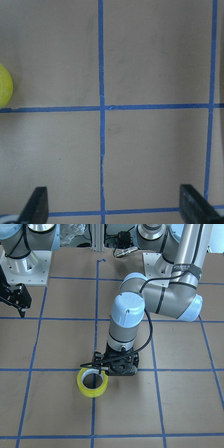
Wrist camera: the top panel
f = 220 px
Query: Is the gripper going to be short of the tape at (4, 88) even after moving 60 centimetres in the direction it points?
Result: No.
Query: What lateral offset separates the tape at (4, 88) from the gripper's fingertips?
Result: Left by 183 millimetres.
